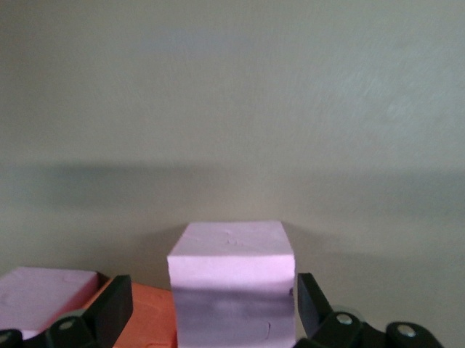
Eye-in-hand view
**Question:** Would it be a mistake to describe the pink block seen at (233,268) as being to the right of the orange block seen at (150,326) in this photo?
**Answer:** no

**Question:** Which side edge of the image is the orange block seen at (150,326) not nearer to than the pink block seen at (233,268), left or right?
**Answer:** right

